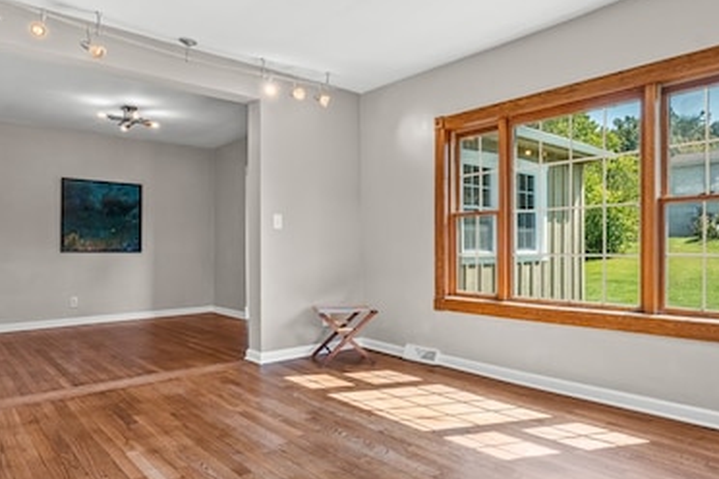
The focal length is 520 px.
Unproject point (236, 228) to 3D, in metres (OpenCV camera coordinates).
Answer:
(-1.81, -0.13, 8.05)

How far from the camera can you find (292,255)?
510 cm

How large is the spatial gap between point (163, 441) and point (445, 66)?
3.72 meters

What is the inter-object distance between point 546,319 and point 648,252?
0.88m

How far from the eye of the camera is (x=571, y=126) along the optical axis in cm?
387

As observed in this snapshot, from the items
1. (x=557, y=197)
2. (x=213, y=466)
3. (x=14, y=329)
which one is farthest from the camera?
(x=14, y=329)

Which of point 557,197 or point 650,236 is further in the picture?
point 557,197

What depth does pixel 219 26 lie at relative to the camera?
4.03m

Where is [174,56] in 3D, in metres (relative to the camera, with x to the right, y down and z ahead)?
(-1.44, -1.43, 4.40)

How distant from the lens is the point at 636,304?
3.36 meters

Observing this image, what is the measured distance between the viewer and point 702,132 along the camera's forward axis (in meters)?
3.10

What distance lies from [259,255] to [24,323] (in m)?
4.10

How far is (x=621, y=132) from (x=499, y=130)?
1.03 metres

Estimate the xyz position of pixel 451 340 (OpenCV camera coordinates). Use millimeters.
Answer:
(832, 916, 4552)

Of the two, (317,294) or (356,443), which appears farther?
(317,294)

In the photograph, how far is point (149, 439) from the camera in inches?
115

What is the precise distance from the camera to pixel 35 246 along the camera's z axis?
7.19 metres

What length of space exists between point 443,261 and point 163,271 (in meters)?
5.10

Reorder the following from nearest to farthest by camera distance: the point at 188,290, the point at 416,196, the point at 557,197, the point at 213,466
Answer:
the point at 213,466 < the point at 557,197 < the point at 416,196 < the point at 188,290

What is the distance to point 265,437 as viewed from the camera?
2920mm

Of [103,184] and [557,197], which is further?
[103,184]

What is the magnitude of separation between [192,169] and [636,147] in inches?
263

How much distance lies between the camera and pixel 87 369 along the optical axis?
15.3 feet
